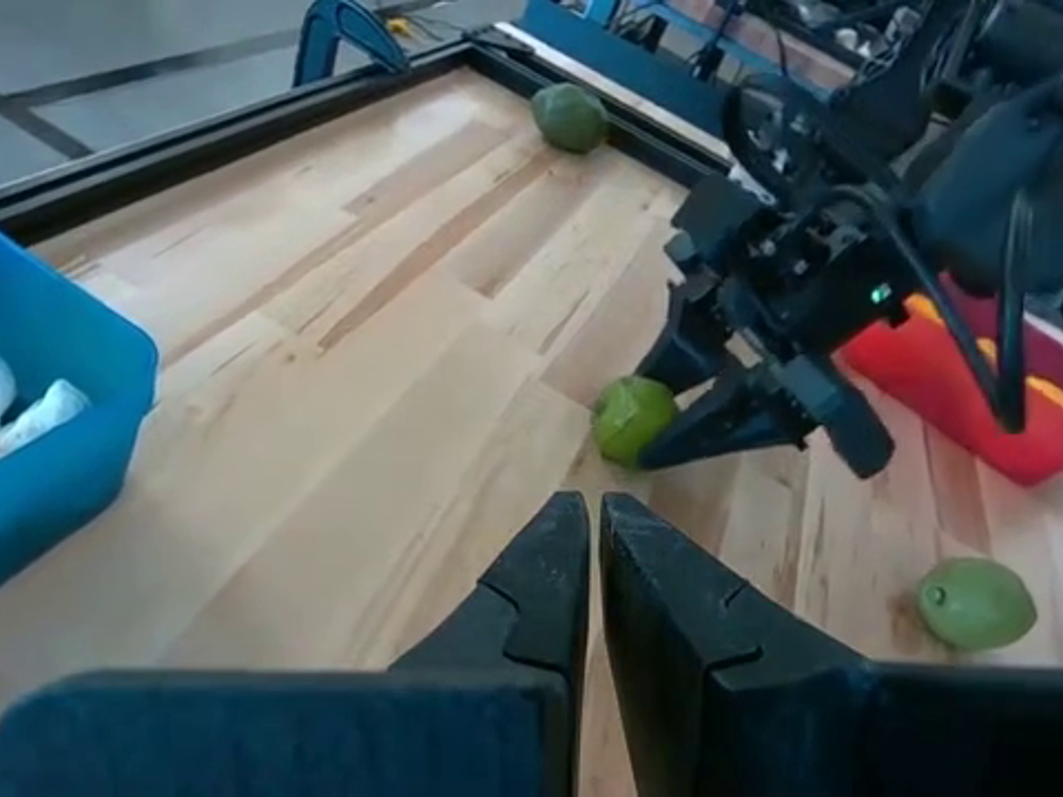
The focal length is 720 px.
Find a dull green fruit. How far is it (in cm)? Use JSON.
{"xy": [634, 410], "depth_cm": 37.6}
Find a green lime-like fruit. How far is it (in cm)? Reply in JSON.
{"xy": [975, 598], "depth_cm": 36.0}
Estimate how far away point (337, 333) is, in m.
0.374
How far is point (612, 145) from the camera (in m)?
0.694
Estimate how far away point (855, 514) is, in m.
0.431
